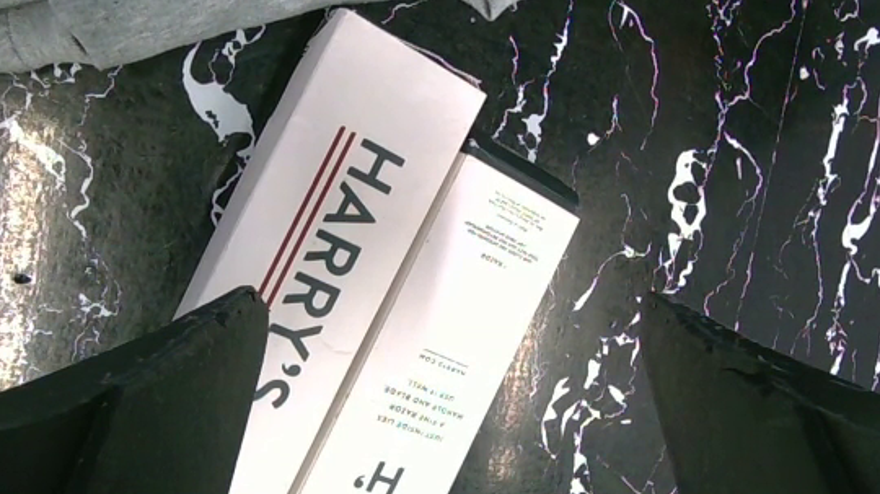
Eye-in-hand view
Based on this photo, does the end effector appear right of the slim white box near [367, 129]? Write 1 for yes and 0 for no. 1
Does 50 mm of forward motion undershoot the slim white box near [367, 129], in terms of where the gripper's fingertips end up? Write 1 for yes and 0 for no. 1
